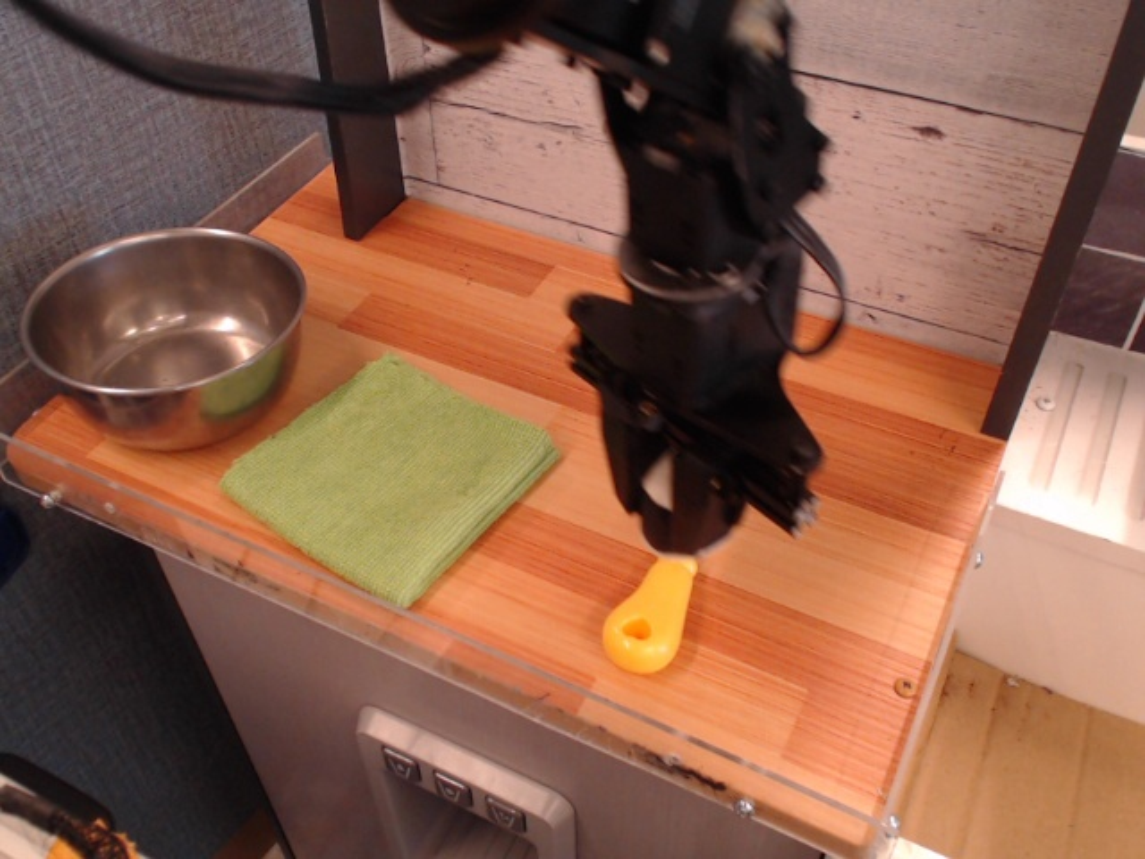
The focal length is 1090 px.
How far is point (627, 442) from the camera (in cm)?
35.4
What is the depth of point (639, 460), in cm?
36.4
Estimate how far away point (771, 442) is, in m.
0.306
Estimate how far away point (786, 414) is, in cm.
31.4
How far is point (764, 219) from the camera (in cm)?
27.8
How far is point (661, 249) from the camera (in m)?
0.290
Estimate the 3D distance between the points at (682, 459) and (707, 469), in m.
0.010
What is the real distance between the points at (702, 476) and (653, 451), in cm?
4.5
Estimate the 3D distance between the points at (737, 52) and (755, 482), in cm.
12.9
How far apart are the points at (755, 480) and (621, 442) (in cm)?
5.1
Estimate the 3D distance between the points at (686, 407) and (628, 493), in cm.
6.1
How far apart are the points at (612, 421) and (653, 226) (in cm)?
8.2
